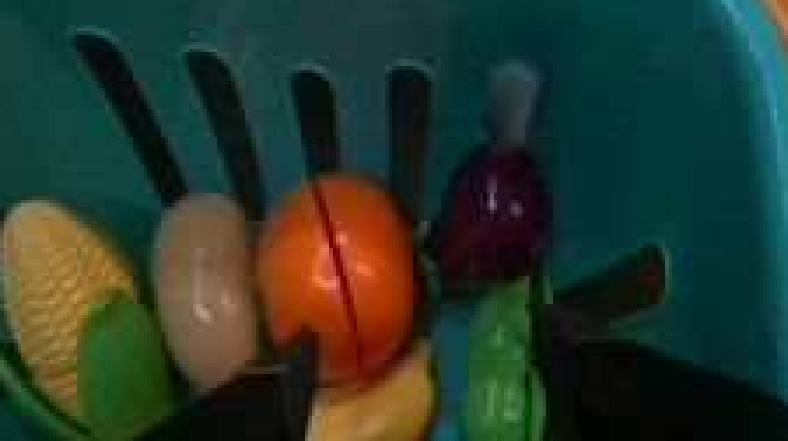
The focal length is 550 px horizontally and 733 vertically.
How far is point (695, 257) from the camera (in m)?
0.137
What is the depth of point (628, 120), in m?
0.150
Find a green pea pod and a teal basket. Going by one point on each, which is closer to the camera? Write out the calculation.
Green pea pod: at (506, 404), depth ~ 19.4 cm
Teal basket: at (152, 19), depth ~ 15.5 cm
Comparison: 15.5 < 19.4
Answer: teal basket
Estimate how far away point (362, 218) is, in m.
0.182
